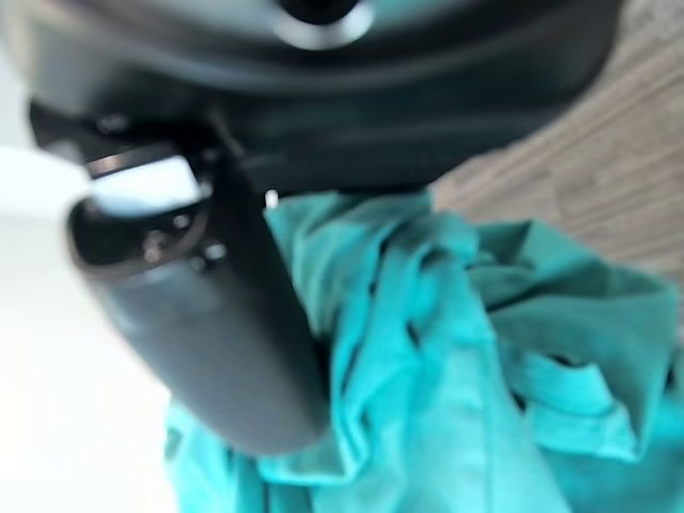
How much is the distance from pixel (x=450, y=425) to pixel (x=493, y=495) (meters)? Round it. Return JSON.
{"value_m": 0.02}
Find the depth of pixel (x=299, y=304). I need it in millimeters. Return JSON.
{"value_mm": 80}
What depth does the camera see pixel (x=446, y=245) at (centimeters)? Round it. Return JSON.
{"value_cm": 9}
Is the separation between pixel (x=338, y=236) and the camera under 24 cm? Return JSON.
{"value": true}
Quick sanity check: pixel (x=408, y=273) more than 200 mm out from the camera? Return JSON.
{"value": false}
